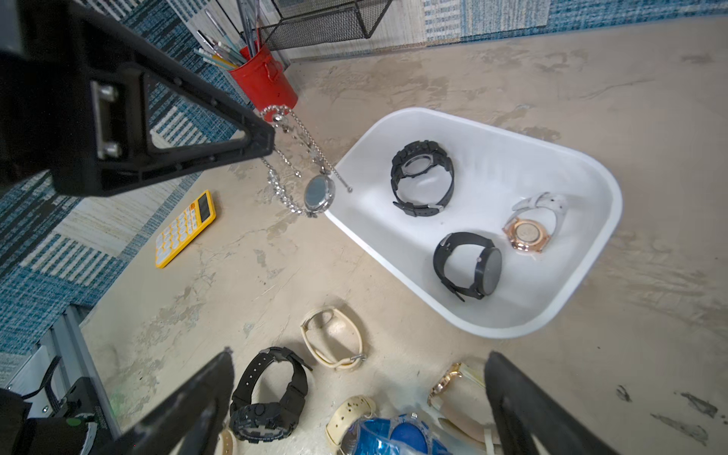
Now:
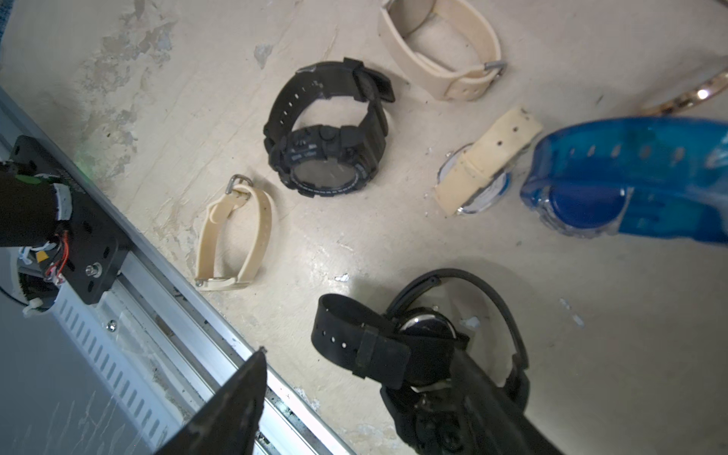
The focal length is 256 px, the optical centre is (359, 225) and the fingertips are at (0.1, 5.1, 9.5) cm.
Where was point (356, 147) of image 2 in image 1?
[276, 417]
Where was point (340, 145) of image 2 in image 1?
[266, 418]
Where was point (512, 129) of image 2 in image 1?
[341, 418]
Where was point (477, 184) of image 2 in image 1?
[334, 448]
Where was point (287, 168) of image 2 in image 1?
[237, 431]
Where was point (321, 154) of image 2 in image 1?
[254, 425]
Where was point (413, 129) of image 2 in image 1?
[325, 386]
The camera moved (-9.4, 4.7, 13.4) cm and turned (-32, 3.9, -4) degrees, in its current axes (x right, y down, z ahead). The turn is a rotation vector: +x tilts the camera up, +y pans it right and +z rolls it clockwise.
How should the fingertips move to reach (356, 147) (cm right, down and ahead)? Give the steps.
Same point in image 1: (276, 417)
Lens distortion: small, but non-square pixels can throw off triangulation
Depth by eye ≈ 12.9 cm
Right of the camera ≈ -0.2 cm
Down from the camera ≈ -3.7 cm
From the fingertips = (right, down, depth) - fingertips = (-0.2, -3.7, 12.9) - (0.1, 5.1, 9.5) = (-0.3, -8.8, 3.4) cm
Is that point where the fingertips would close? no
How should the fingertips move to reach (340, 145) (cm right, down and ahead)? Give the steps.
Same point in image 1: (266, 418)
Lens distortion: small, but non-square pixels can throw off triangulation
Depth by eye ≈ 12.8 cm
Right of the camera ≈ -0.9 cm
Down from the camera ≈ -3.7 cm
From the fingertips = (right, down, depth) - fingertips = (-0.9, -3.7, 12.8) - (0.1, 5.1, 9.5) = (-1.0, -8.8, 3.3) cm
Is that point where the fingertips would close? no
